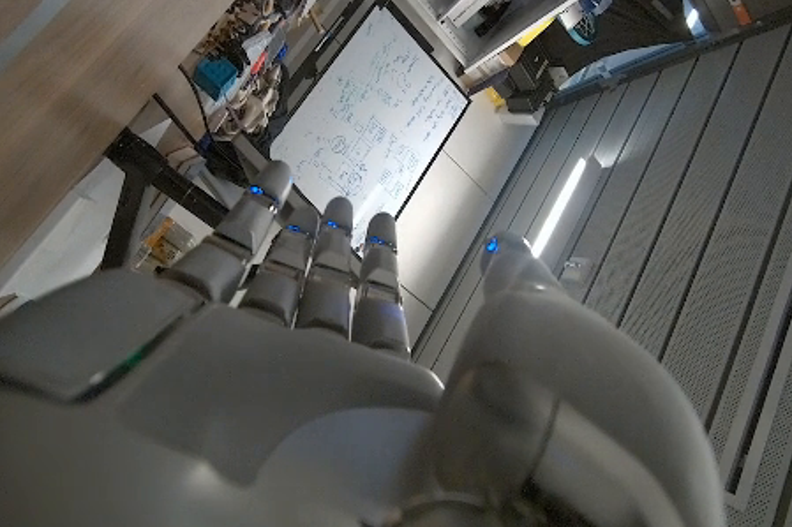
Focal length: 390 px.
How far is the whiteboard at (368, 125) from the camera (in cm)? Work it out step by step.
Physical span ≈ 77.7 cm
Endpoints: (316, 86), (425, 168)
Apparent span = sqrt((425 - 316)^2 + (168 - 86)^2) = 136 px
Depth = focal length * physical span / apparent span = 390 * 77.7 / 136 = 222.8 cm
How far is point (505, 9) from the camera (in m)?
2.345
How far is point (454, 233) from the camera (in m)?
2.863
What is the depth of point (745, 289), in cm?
133.0
